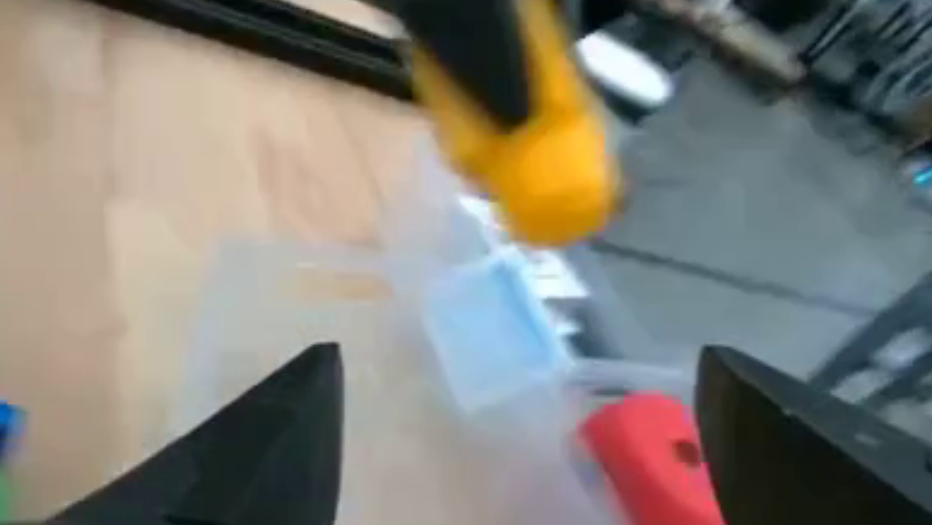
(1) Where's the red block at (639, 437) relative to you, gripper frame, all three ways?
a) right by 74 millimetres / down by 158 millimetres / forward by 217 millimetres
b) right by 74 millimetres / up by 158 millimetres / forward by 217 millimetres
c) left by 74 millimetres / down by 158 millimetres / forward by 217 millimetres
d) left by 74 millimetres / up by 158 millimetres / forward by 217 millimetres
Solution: a)
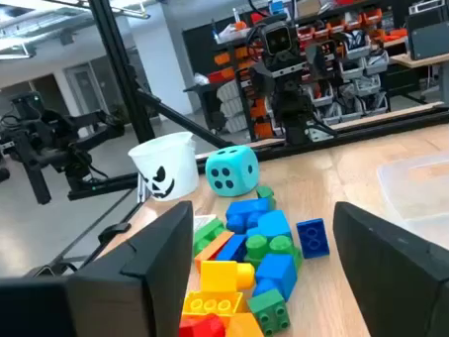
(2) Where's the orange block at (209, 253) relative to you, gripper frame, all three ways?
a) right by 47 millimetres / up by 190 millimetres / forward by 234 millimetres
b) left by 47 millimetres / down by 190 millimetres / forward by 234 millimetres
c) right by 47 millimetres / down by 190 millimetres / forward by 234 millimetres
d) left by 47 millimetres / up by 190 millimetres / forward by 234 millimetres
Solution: b)
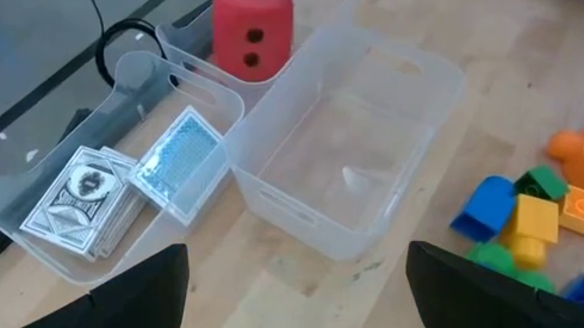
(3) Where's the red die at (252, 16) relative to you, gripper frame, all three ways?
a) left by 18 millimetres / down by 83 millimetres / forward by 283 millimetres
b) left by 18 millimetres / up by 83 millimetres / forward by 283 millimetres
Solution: b)
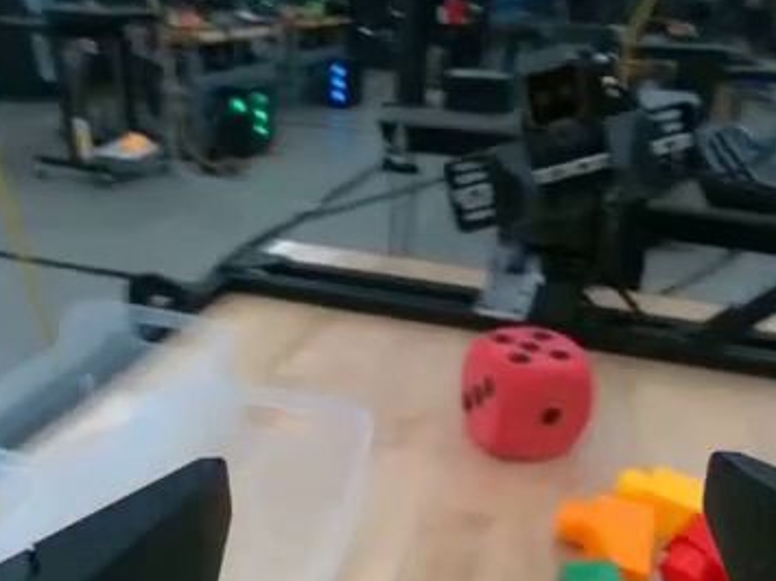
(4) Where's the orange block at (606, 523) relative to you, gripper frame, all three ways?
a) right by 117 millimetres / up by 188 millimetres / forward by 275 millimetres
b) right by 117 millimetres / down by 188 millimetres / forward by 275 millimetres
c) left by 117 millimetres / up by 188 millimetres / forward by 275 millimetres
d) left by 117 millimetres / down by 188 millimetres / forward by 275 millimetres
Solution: b)
